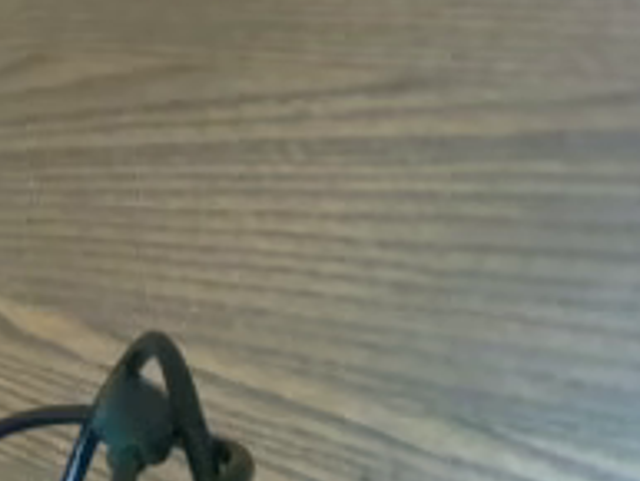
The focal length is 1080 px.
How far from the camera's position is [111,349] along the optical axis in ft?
1.31

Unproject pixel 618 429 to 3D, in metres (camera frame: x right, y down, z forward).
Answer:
(0.079, 0.053, 0.330)

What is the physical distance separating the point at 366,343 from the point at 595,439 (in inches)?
2.91

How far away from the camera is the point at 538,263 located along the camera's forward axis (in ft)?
1.19

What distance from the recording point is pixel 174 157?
43.3 centimetres

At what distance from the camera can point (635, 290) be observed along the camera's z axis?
34.8 cm

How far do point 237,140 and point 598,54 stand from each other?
0.13 metres

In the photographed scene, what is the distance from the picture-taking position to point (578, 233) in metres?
0.36

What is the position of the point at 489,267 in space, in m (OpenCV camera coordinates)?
(0.050, 0.009, 0.367)

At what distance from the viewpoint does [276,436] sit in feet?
1.19

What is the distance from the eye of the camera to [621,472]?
0.32 m

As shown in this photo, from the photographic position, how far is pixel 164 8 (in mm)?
476

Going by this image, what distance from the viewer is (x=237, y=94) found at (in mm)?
437

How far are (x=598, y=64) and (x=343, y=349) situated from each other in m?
0.12

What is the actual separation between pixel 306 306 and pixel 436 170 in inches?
2.49

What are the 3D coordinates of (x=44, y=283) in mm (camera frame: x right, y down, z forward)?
(-110, 17, 424)
